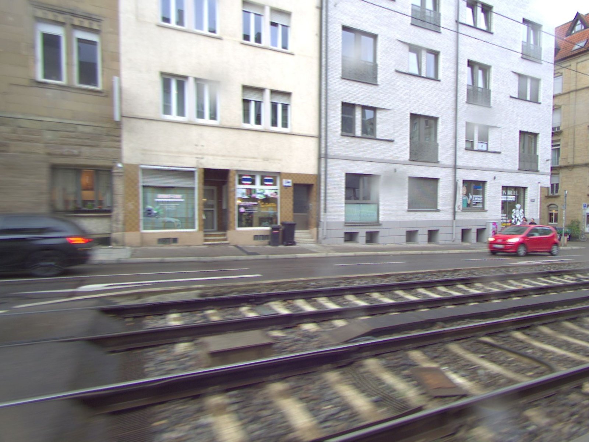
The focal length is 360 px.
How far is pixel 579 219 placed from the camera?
110 feet

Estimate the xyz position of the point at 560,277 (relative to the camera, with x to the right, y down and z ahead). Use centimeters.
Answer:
(758, 156, 982)

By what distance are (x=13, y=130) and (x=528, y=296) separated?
1596 centimetres

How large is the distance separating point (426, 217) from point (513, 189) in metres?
8.22

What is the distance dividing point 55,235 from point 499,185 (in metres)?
23.6

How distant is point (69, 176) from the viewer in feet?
46.4

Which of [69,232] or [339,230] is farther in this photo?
[339,230]

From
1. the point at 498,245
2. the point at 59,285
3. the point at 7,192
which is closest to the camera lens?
the point at 59,285

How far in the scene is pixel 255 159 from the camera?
16354 mm

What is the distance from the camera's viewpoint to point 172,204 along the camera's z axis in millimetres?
15327

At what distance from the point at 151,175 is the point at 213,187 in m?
3.27

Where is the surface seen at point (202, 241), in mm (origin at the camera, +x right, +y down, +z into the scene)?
(-3831, 814, 15515)

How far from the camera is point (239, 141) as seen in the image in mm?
16043

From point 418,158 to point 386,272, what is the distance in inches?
503

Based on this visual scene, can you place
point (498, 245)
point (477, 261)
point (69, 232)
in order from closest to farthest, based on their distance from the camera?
1. point (69, 232)
2. point (477, 261)
3. point (498, 245)

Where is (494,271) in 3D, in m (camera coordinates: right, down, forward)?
(5.49, 1.32, 9.53)

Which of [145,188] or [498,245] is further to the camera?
[498,245]

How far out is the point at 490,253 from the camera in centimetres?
1571

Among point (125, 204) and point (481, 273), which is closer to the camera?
point (481, 273)

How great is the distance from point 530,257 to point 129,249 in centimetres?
1523

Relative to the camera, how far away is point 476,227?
897 inches

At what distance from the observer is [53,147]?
44.0 feet

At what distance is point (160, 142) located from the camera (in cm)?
1483
